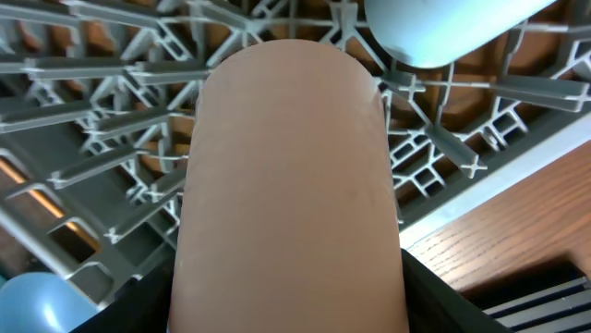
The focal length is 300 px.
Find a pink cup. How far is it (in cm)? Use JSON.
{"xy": [291, 186], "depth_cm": 7.0}
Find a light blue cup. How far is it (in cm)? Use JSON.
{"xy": [443, 23], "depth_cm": 14.1}
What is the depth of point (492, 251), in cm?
26.6
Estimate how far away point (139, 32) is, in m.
0.238
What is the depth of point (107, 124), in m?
0.195
